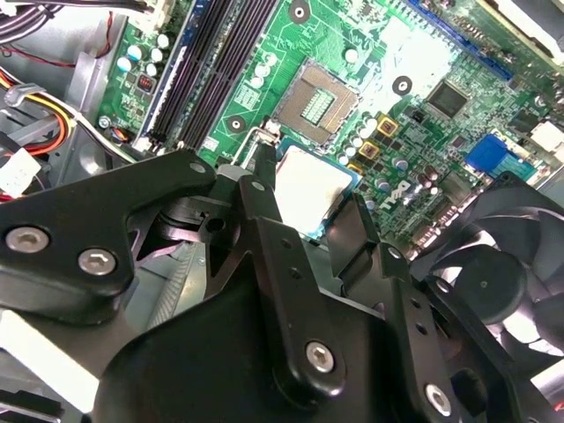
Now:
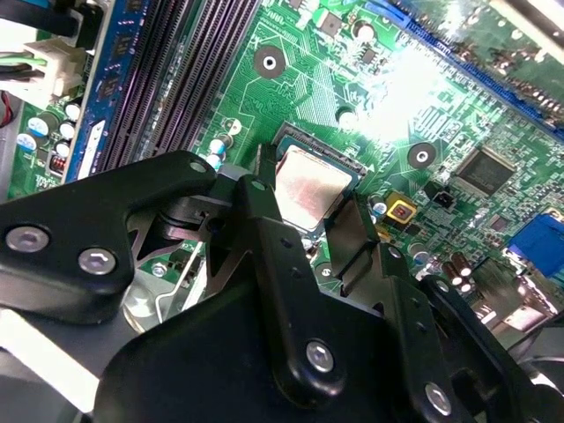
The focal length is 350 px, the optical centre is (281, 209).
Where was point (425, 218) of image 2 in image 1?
[405, 136]
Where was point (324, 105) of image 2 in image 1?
[335, 45]
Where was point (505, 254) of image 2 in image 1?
[463, 167]
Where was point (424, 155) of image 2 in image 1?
[404, 85]
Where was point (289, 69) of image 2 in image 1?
[312, 17]
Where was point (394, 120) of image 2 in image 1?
[383, 57]
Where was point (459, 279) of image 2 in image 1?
[429, 183]
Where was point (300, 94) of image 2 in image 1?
[319, 36]
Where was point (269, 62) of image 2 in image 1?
[299, 11]
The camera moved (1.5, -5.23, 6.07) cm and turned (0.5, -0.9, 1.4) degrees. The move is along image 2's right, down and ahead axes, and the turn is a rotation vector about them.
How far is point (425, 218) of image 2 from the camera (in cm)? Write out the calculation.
In image 1: (405, 136)
Lens distortion: small
Without the rotation = (405, 136) rotated by (-0.5, 0.9, -1.4) degrees = (409, 136)
Parallax in y = 136 - 218 = -82 px
Pixels from centre = 136 - 209 = -73 px
Depth = (focal length × move down - pixels from centre × move ahead) / parallax = (350 × (-5.23) - (-73) × 6.07) / (-82) = (-1830.5 - (-443.11)) / (-82) = -1387.39 / (-82) = 16.9 cm
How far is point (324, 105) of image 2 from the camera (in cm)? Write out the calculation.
In image 1: (335, 45)
Lens distortion: small
Without the rotation = (335, 45) rotated by (-0.5, 0.9, -1.4) degrees = (336, 47)
Parallax in y = 47 - 105 = -58 px
Pixels from centre = 47 - 209 = -162 px
Depth = (focal length × move down - pixels from centre × move ahead) / parallax = (350 × (-5.23) - (-162) × 6.07) / (-58) = (-1830.5 - (-983.34)) / (-58) = -847.16 / (-58) = 14.6 cm
